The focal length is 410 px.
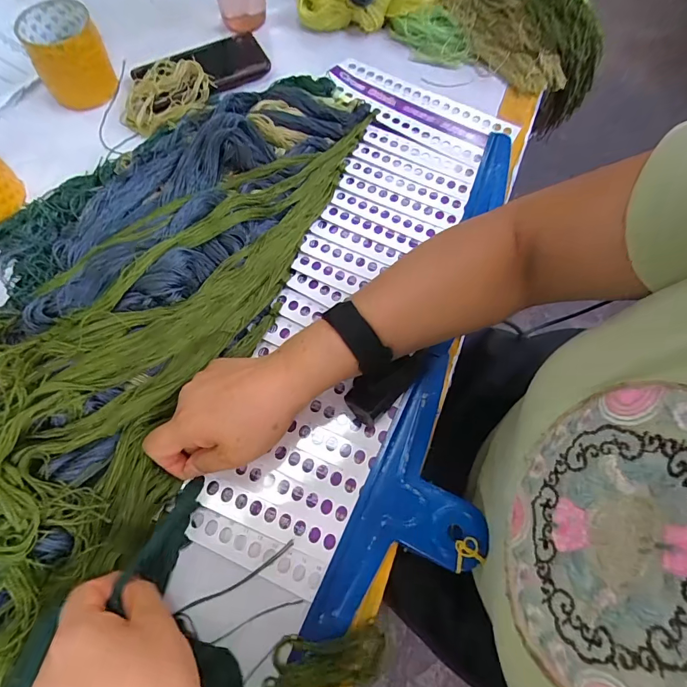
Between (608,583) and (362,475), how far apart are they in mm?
192

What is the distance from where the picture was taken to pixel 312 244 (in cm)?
43.8

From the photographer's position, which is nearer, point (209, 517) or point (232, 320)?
point (209, 517)

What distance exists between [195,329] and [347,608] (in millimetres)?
257

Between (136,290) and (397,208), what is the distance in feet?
0.947

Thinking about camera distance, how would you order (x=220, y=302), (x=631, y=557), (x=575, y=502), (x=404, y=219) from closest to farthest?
(x=631, y=557), (x=575, y=502), (x=220, y=302), (x=404, y=219)

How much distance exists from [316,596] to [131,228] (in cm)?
36.1

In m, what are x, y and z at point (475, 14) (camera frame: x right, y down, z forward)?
(0.167, -0.425, 0.546)

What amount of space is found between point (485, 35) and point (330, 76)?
21.6 cm

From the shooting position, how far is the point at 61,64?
1.459ft

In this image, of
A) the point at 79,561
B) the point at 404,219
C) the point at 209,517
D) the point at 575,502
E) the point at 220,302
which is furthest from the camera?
the point at 404,219

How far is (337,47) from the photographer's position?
0.571 meters

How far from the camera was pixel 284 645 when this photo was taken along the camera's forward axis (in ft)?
1.002

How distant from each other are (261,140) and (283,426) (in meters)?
0.295

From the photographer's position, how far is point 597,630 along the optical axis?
18.9 cm

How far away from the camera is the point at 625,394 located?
218 millimetres

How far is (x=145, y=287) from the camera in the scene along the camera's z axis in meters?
0.338

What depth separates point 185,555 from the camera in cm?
32.4

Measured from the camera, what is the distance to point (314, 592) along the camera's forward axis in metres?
0.324

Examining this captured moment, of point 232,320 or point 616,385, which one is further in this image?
point 232,320

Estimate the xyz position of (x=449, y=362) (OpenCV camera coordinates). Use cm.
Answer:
(9.9, 1.8, 40.2)

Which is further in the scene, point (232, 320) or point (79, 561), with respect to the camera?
point (232, 320)

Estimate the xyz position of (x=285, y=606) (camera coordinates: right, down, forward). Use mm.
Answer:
(-48, 207, 319)
